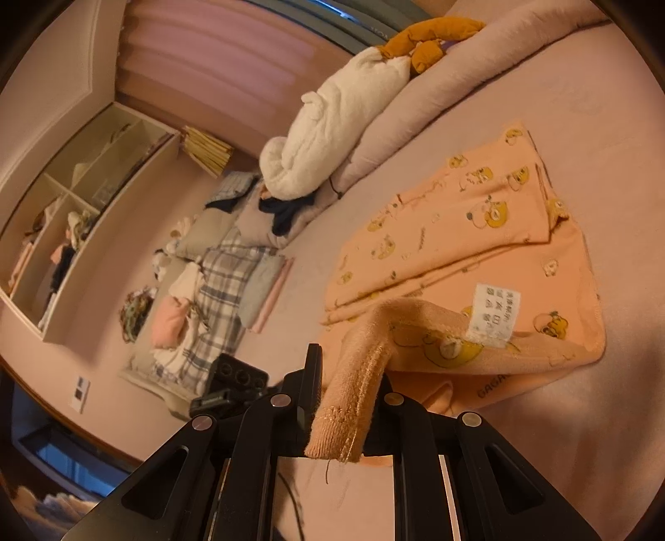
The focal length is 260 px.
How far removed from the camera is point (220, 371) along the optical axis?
0.965ft

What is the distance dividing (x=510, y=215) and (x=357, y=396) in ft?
0.684

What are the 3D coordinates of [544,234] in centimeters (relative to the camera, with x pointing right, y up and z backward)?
(17.4, 4.1, -15.0)

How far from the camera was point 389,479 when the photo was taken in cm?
16.8

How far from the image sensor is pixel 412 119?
0.439 meters

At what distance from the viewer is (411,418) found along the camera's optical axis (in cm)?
6.9

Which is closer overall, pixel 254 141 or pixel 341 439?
pixel 341 439

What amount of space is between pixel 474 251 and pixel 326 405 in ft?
0.680

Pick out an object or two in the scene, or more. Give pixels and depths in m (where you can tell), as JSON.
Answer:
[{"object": "small peach garment", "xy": [457, 233], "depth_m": 0.236}, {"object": "wall shelf", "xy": [75, 208]}, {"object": "rolled pink duvet", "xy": [437, 92], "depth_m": 0.366}, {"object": "pink bed sheet", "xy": [582, 125]}, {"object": "plaid cloth", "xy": [225, 283], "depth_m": 1.025}, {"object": "white care label", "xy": [495, 312]}]

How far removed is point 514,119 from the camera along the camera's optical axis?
222 mm

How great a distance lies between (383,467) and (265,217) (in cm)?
102.0

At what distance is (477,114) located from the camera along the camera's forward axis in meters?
0.302

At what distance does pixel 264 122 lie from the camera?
1.407 m

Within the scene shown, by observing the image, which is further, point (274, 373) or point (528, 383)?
point (274, 373)

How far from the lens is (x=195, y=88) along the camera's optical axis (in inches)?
46.38

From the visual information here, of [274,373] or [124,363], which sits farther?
[124,363]

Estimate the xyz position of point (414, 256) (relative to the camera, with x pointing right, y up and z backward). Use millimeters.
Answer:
(101, 34, -292)

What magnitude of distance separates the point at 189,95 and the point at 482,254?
2003mm
